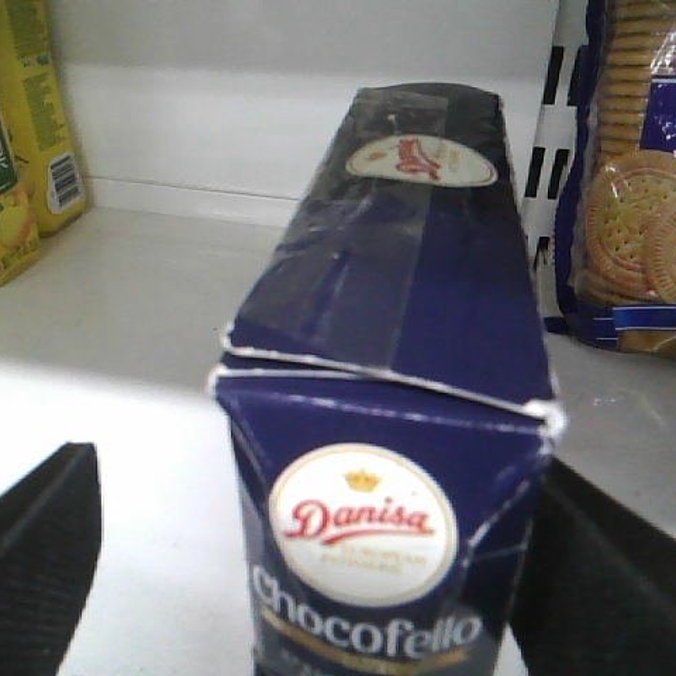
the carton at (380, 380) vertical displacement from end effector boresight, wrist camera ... up 3.5 cm
